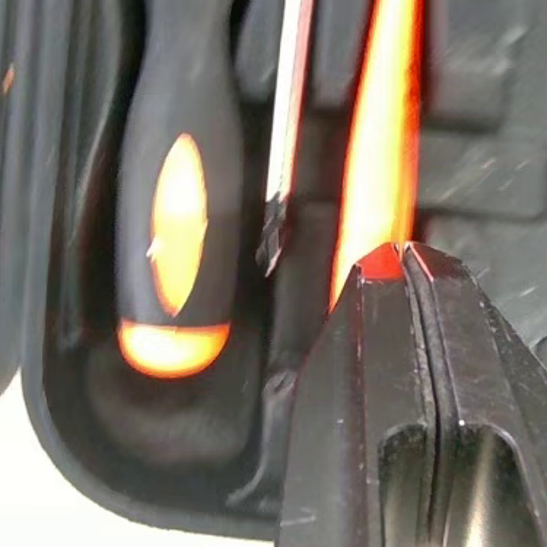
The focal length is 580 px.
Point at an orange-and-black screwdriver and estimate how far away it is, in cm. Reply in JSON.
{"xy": [175, 218], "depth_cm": 10.2}
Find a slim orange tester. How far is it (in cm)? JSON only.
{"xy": [379, 129], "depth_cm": 11.0}
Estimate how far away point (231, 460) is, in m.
0.111
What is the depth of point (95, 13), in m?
0.105
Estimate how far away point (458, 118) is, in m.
0.115
